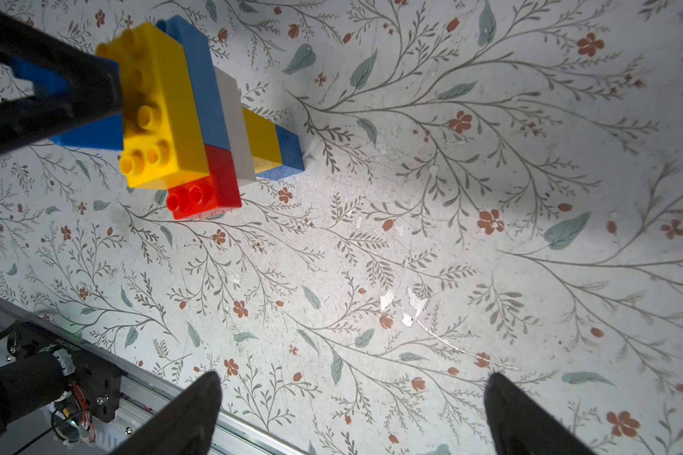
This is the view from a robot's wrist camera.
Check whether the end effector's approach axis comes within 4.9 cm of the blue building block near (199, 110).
No

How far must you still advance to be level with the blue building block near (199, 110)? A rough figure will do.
3 in

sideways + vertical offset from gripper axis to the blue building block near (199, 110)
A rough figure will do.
Left 3 in, up 3 in

